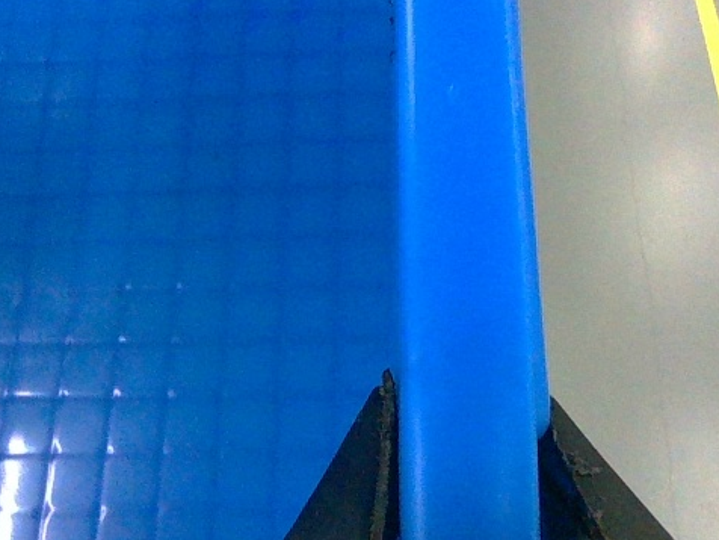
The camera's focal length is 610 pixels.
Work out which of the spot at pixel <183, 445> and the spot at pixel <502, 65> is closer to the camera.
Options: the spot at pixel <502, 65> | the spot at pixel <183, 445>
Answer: the spot at pixel <502, 65>
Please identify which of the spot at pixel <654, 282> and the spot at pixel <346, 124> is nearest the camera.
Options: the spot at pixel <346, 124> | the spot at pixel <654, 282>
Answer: the spot at pixel <346, 124>
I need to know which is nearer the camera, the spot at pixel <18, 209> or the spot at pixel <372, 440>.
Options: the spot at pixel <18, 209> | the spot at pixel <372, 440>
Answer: the spot at pixel <372, 440>
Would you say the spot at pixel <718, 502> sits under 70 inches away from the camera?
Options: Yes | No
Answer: Yes
